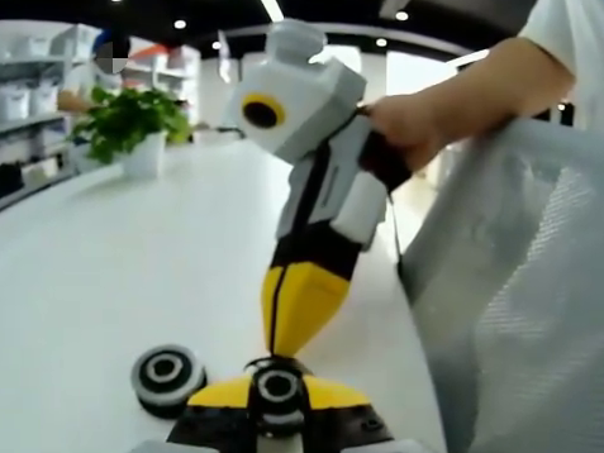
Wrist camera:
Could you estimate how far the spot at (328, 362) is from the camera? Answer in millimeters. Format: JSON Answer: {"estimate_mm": 152}
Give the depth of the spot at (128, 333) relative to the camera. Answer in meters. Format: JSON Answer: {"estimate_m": 0.156}
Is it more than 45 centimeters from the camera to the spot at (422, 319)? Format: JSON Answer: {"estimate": false}
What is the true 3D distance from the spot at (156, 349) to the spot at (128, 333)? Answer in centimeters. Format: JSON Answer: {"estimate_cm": 5.3}
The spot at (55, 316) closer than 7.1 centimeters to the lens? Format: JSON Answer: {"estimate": false}
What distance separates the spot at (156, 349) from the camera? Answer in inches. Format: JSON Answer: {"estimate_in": 4.9}
